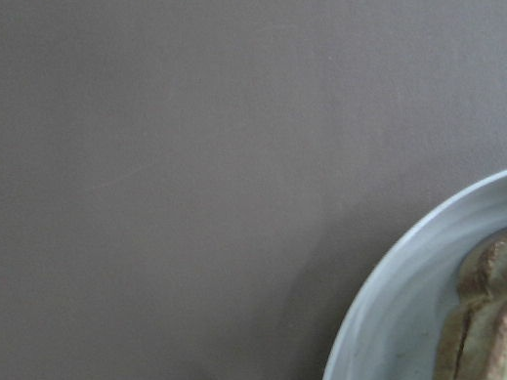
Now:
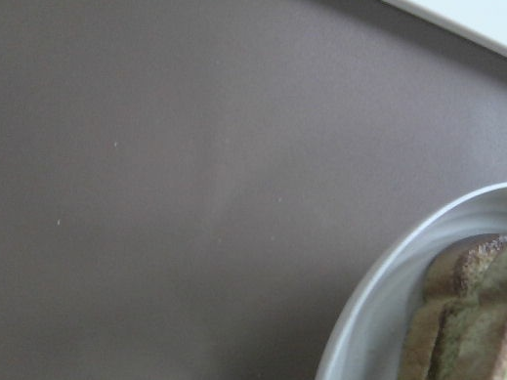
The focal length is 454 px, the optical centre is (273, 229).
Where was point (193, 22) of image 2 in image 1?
out of view
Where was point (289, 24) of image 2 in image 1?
out of view
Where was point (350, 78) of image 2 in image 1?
out of view
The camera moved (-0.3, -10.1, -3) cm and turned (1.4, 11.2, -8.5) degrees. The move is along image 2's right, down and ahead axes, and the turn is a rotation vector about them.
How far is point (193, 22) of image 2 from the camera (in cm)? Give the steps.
In image 1: out of view, so can't triangulate
Estimated depth ≈ 21.2 cm
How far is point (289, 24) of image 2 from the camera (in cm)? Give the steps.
In image 1: out of view, so can't triangulate
Estimated depth ≈ 22.5 cm
